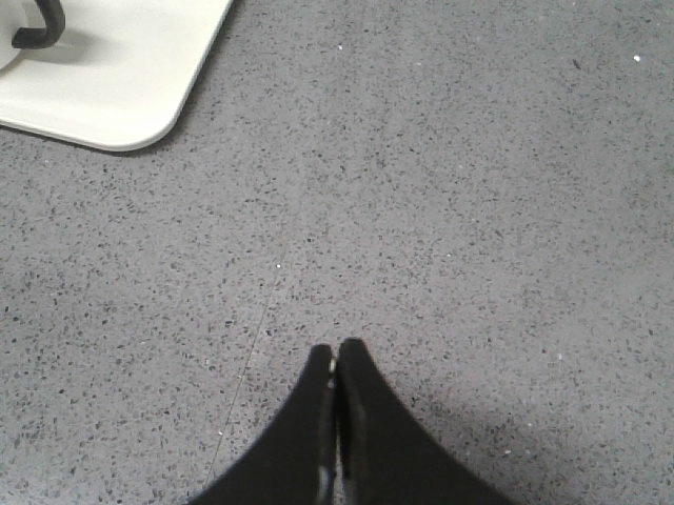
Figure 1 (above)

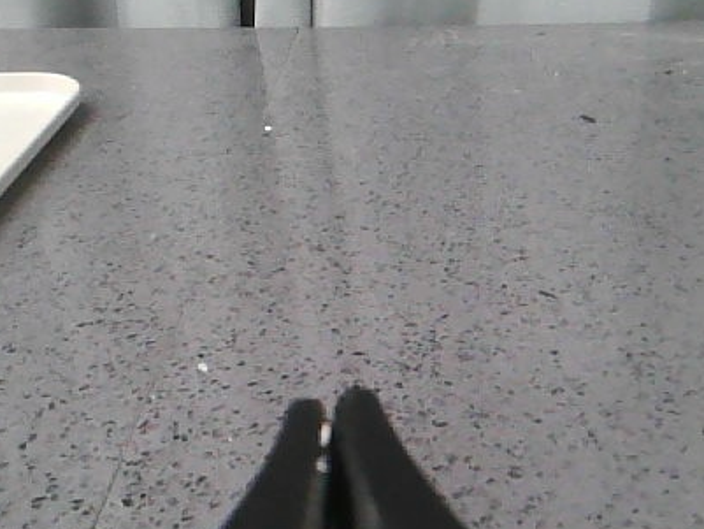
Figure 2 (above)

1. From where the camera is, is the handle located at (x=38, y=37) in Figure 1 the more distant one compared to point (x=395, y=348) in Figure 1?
yep
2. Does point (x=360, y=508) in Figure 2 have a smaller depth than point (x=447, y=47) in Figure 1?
yep
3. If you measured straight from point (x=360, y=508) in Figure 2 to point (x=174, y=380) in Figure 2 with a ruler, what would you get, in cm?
17.6
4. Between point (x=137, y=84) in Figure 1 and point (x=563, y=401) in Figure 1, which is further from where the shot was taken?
point (x=137, y=84) in Figure 1
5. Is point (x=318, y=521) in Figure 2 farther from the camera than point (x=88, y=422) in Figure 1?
nope
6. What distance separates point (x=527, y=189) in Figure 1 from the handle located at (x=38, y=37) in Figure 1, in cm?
32.8
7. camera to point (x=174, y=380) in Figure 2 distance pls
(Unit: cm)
25.3
